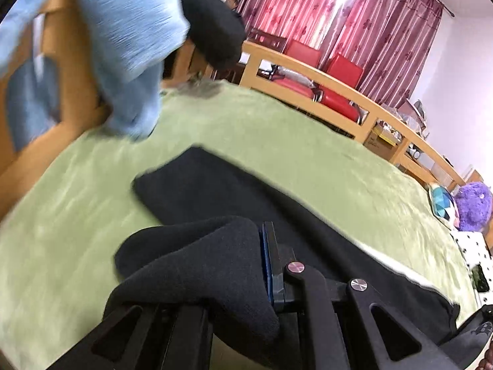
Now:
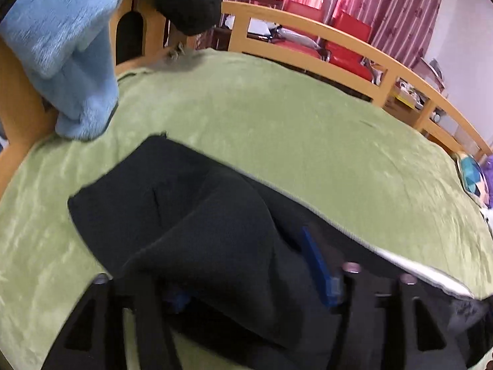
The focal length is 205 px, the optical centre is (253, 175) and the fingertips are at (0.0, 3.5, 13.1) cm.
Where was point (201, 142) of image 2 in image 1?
[227, 154]
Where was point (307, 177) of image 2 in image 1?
[300, 187]
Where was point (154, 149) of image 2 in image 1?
[198, 155]
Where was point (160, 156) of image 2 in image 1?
[203, 160]
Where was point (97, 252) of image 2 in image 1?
[160, 216]
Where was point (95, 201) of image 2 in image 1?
[157, 183]
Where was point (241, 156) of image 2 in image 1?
[255, 168]
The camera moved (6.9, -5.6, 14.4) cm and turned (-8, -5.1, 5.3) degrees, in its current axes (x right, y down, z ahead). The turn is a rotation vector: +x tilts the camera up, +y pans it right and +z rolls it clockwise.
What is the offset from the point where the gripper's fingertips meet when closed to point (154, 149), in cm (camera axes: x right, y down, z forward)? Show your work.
Match in image 1: (198, 155)
Lens distortion: too large to triangulate
Estimated depth ≈ 30.5 cm
Right of the camera ≈ -16.2 cm
Down from the camera ≈ -4.3 cm
Offset = (right, down, depth) - fingertips = (-16.2, -4.3, 30.5) - (0.0, 3.5, 13.1) = (-16.2, -7.8, 17.4) cm
Between the fingers? no
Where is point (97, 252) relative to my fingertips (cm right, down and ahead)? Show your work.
Match in image 1: (160, 216)
Lens distortion: too large to triangulate
Estimated depth ≈ 18.0 cm
Right of the camera ≈ -18.7 cm
Down from the camera ≈ 9.2 cm
Offset = (right, down, depth) - fingertips = (-18.7, 9.2, 18.0) - (0.0, 3.5, 13.1) = (-18.7, 5.7, 4.9) cm
Between the fingers? no
